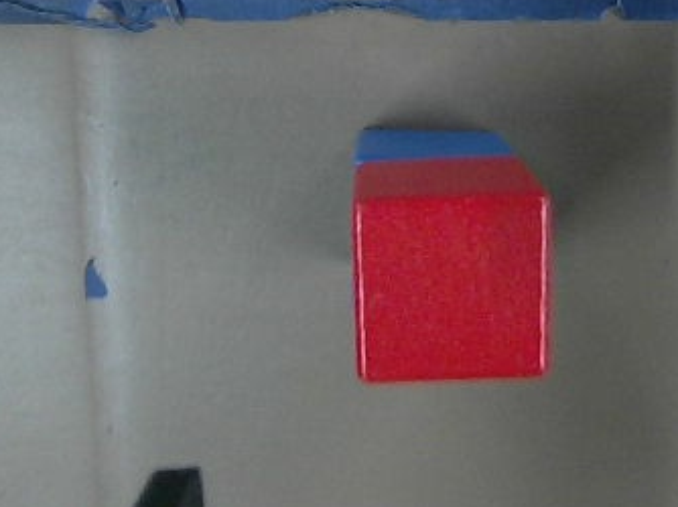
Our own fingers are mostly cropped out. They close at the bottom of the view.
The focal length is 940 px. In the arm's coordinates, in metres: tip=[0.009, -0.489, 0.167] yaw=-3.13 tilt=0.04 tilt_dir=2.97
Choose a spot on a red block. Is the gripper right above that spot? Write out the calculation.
Red block: at (449, 232)
Spot straight below the gripper: (452, 341)
Offset right in the image ≈ -0.001 m
Offset up in the image ≈ 0.028 m
Image right, in the arm's axes = (cos(yaw), sin(yaw)) = (cos(-3.13), sin(-3.13)) = (-1.000, -0.012)
Image up, in the arm's axes = (-sin(yaw), cos(yaw)) = (0.012, -1.000)
Move = offset right × image right + offset up × image up = -0.001 × (-1.000, -0.012) + 0.028 × (0.012, -1.000) = (0.001, -0.028) m
Target = tip + move = (0.009, -0.489) + (0.001, -0.028) = (0.010, -0.517) m
Distance to move = √(0.001² + (-0.028)²) = 0.028 m
Lined up (within 0.02 m)? 0.028 ≥ 0.02, so no
